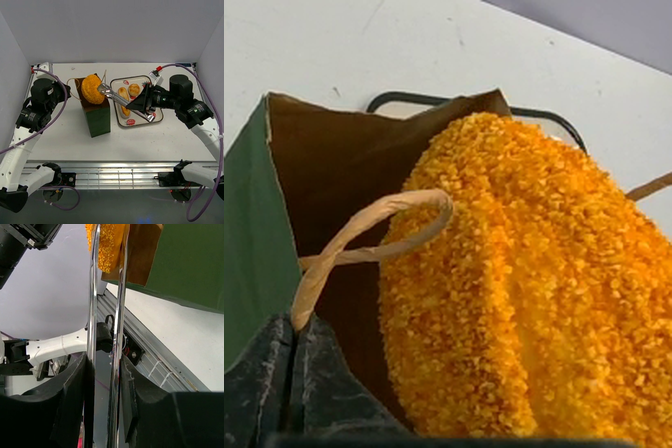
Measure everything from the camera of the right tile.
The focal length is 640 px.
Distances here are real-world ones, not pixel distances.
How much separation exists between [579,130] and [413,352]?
0.573 m

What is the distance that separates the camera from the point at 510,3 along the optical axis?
2.471 feet

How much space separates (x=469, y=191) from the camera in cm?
21.6

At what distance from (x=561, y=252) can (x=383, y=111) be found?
0.414m

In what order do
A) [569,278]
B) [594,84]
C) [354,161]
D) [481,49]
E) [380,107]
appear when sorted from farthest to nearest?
1. [594,84]
2. [481,49]
3. [380,107]
4. [354,161]
5. [569,278]

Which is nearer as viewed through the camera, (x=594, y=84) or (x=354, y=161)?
(x=354, y=161)

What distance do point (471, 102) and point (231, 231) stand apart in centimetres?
11.8

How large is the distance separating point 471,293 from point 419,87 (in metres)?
0.460

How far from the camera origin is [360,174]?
296 mm

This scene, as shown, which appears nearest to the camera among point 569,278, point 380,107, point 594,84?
point 569,278

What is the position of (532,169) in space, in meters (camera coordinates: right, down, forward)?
(0.026, -0.017, 0.217)

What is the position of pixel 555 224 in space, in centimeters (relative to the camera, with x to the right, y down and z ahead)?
(3.2, 0.1, 20.8)

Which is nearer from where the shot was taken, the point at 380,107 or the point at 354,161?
the point at 354,161

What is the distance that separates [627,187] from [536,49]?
7.18 inches

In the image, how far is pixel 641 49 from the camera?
84.6cm

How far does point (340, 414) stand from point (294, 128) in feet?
0.612

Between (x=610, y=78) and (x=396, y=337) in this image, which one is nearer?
(x=396, y=337)

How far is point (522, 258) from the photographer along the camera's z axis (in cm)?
20.7

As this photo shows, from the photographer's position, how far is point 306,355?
0.111m

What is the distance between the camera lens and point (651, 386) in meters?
0.197

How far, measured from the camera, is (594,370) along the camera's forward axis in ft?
0.636

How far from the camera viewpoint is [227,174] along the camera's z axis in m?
0.263

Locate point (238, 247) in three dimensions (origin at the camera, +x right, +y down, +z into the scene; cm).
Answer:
(-8.7, 1.0, 25.8)
